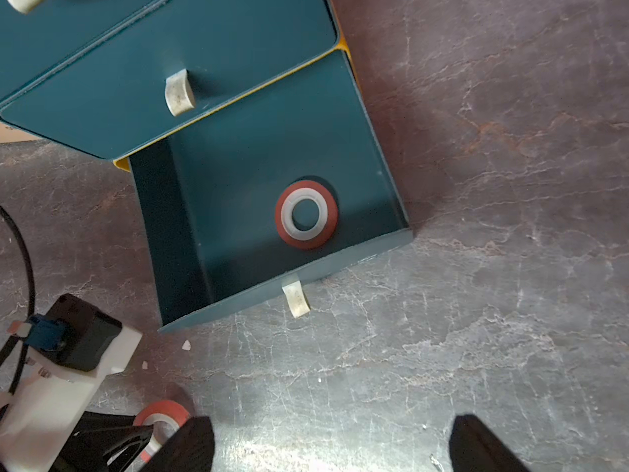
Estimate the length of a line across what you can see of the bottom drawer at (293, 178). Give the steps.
Physical size ~ 19.2 cm
Edge pixels: (148, 240), (377, 144)
Apparent size = sqrt((377 - 148)**2 + (240 - 144)**2) = 248 px
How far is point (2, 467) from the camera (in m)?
0.18
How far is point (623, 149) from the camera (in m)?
0.22
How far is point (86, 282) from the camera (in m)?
0.34
